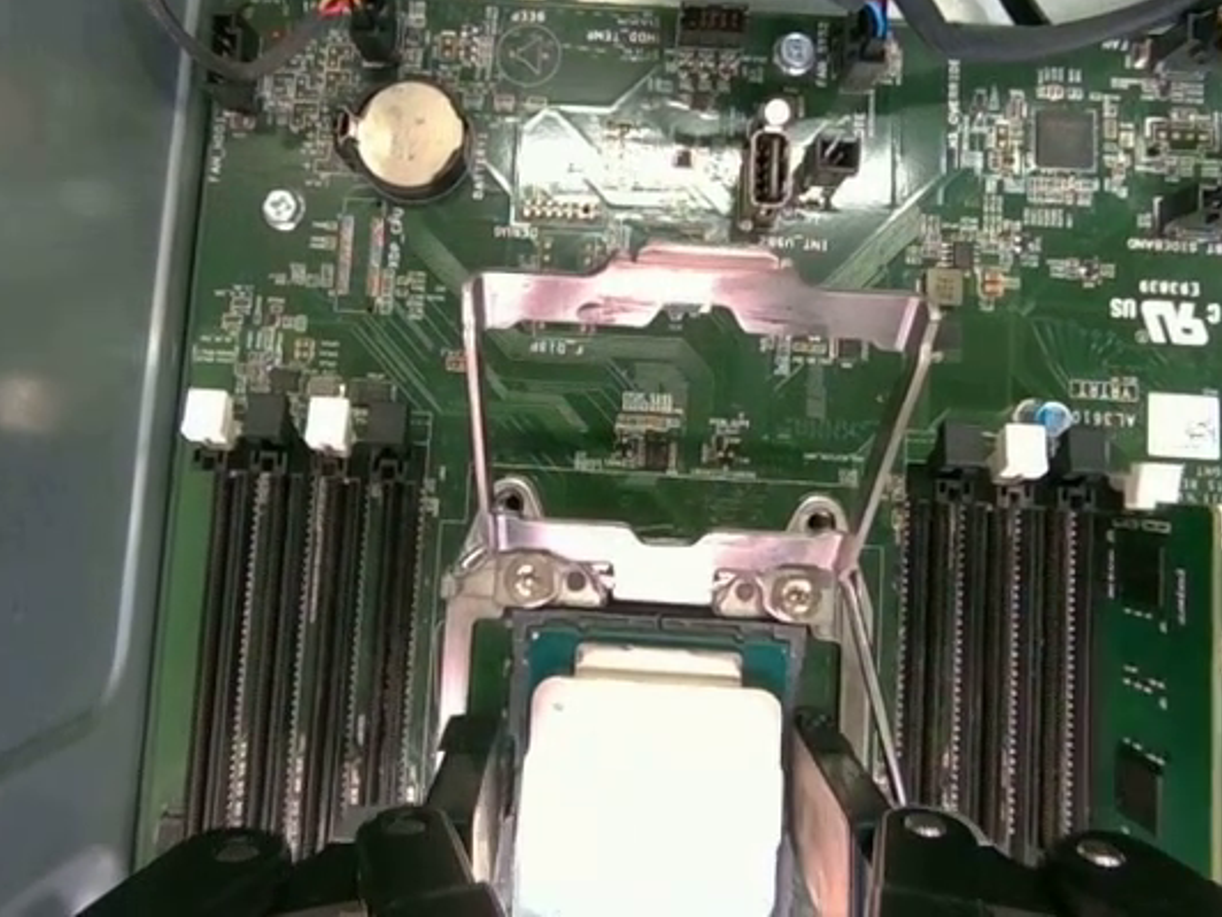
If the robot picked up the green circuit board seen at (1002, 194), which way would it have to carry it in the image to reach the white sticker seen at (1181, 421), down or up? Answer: down
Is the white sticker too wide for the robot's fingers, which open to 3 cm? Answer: no
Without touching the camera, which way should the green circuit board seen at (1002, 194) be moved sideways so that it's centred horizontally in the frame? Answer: left
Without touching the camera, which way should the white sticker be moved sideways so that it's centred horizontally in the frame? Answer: left
